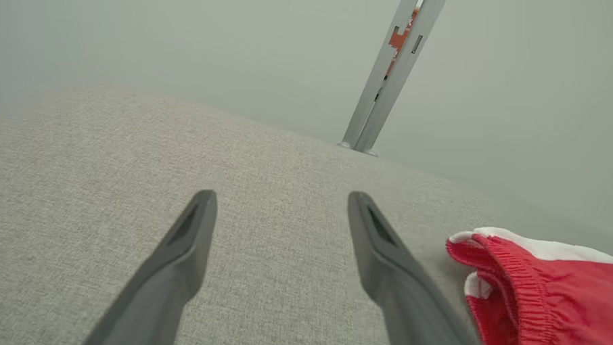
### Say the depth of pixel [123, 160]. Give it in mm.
about 273 mm

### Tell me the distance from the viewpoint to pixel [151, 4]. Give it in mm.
about 628 mm

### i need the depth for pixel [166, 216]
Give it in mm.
about 233 mm

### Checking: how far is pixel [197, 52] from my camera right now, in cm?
about 67.5 cm

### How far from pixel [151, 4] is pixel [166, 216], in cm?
about 57.2 cm

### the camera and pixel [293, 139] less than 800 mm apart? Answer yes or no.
yes

